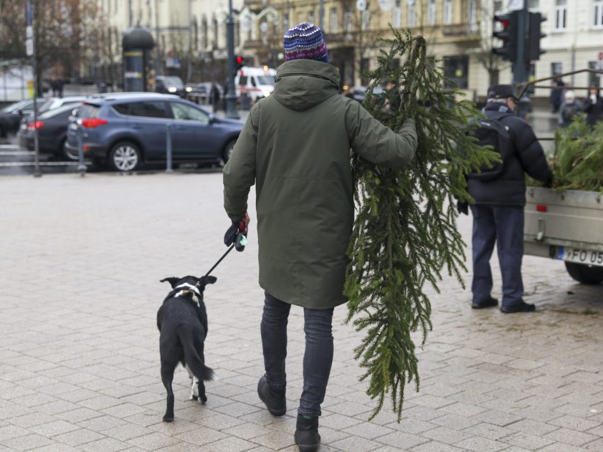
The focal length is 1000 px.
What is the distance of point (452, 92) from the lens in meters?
4.87

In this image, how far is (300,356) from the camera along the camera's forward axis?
6434 mm

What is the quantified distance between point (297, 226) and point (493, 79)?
54.9 meters

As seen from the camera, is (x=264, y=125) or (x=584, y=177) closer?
(x=264, y=125)

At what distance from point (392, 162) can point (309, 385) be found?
3.68ft

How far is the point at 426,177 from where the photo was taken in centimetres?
487

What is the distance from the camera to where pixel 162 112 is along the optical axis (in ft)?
70.8

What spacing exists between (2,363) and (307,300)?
2507 mm

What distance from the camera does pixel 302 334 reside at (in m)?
6.98

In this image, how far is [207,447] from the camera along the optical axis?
4711 millimetres

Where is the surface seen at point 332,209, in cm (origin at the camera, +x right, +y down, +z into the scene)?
(14, -8, 464)

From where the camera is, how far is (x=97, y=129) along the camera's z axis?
20.8 metres

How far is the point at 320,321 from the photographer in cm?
470

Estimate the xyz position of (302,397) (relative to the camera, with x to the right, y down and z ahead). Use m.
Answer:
(0.01, 0.82, 4.73)

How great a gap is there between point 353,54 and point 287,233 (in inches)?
2618

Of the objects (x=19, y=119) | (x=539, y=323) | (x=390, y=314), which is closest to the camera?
(x=390, y=314)

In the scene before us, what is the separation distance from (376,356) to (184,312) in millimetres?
1094

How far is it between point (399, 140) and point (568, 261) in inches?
155

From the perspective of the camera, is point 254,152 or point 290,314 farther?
point 290,314

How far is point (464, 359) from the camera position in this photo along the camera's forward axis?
641 centimetres

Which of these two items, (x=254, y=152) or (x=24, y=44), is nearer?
(x=254, y=152)

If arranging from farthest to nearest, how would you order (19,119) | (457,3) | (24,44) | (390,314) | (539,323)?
1. (457,3)
2. (24,44)
3. (19,119)
4. (539,323)
5. (390,314)

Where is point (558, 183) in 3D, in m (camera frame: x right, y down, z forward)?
(2.09, -0.35, 8.14)
